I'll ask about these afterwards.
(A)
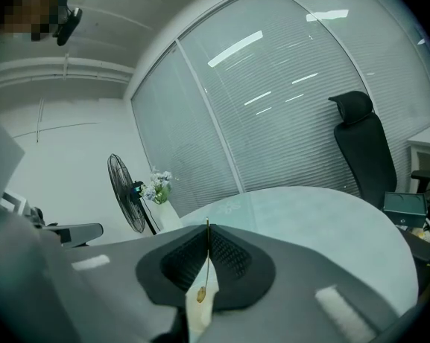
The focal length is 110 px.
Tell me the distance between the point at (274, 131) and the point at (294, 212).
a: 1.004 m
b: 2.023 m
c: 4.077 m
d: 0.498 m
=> d
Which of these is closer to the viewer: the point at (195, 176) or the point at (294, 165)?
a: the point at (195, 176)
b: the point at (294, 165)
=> b
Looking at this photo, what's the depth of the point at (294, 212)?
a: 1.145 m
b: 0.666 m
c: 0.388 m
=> c
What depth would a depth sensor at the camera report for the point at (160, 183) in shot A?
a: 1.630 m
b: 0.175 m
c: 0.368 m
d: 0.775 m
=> c
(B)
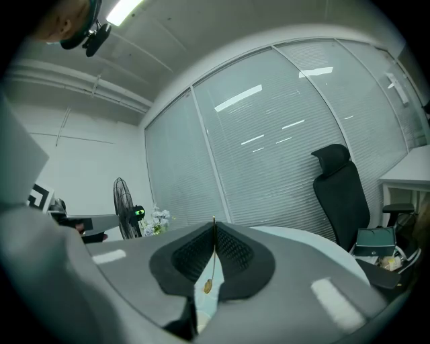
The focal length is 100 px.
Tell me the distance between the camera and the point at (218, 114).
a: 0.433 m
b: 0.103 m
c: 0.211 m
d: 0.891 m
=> d
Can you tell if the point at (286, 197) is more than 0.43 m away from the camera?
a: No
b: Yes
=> b
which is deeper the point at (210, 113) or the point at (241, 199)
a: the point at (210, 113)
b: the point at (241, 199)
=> a
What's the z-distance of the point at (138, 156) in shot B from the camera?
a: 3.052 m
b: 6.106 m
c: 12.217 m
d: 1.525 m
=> d
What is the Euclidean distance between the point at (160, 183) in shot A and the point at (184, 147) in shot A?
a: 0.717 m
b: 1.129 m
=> a
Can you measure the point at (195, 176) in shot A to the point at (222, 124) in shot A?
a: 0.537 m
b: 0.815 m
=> a
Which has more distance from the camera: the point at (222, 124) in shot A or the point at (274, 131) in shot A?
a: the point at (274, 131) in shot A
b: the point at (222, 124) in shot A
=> b
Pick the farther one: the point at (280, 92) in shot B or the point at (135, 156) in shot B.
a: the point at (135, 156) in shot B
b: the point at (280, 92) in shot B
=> a
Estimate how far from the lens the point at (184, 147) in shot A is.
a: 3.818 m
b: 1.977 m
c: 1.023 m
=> c
